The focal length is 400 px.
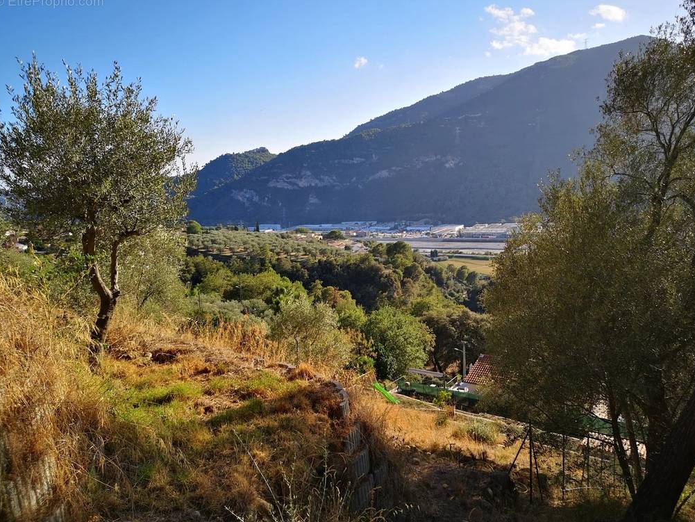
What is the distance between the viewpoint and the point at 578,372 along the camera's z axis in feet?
19.7

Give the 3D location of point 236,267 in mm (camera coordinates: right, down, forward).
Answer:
(-15101, 937, 54760)

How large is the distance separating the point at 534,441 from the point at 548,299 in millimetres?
2754

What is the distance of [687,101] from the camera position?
25.4ft

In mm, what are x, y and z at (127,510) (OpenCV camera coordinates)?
(-1871, 2121, 3466)

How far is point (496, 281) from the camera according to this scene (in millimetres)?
12931

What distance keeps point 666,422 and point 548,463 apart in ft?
11.8

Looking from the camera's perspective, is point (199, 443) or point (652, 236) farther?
point (652, 236)

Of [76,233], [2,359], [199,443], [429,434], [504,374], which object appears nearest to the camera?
[2,359]

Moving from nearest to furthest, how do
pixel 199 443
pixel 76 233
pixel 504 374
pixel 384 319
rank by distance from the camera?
pixel 199 443, pixel 76 233, pixel 504 374, pixel 384 319

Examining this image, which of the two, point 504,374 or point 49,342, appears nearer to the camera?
point 49,342

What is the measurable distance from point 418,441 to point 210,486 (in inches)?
224

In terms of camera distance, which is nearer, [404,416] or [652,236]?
[652,236]

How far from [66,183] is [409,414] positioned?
9884 millimetres

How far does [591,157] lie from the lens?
9.25 metres

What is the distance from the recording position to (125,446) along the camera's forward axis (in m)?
4.03

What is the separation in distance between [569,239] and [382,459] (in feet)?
18.1

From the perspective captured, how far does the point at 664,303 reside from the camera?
18.9 feet

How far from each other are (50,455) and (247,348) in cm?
529

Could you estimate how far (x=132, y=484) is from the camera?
372 cm

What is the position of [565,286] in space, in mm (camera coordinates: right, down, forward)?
(3691, 422, 6731)

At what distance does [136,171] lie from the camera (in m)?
6.09

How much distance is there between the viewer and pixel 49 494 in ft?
10.0
